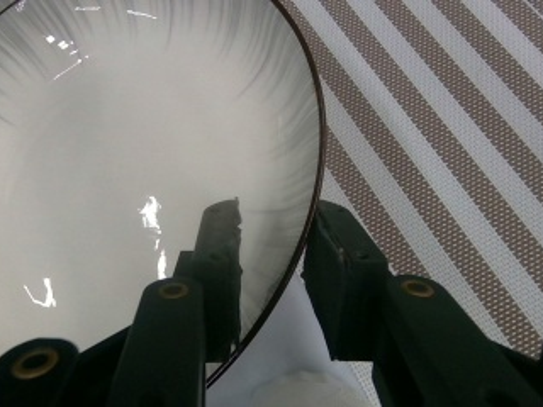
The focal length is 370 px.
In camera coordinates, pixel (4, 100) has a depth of 17.4 centimeters.
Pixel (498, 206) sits 16.8 centimeters from the camera.
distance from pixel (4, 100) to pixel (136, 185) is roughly 8.3 centimeters
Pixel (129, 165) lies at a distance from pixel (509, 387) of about 16.4 centimeters.
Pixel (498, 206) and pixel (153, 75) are 16.9 centimeters apart.
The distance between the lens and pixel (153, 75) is 17.6 centimeters.
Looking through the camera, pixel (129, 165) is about 17.4 centimeters away.
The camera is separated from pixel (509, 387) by 5.2 centimeters.
